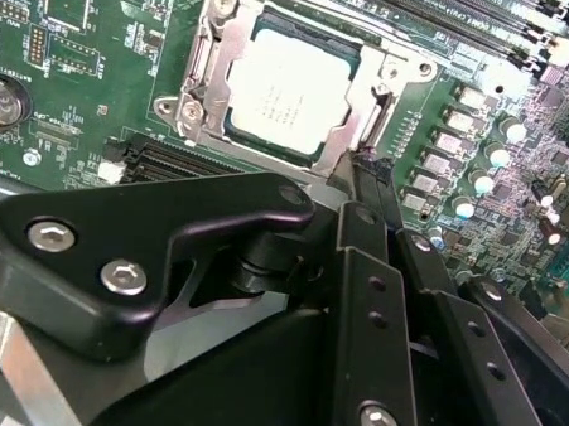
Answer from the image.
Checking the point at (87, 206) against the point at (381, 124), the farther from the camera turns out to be the point at (381, 124).
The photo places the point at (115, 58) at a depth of 20.8 cm.
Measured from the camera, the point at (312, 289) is 10.4 cm away.
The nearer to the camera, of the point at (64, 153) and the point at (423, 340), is the point at (423, 340).
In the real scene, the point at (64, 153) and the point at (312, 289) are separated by 17.3 cm, point to point.
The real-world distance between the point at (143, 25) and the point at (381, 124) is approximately 10.2 cm.
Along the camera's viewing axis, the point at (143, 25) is 20.0 cm out.
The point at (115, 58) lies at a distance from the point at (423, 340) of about 17.2 cm.
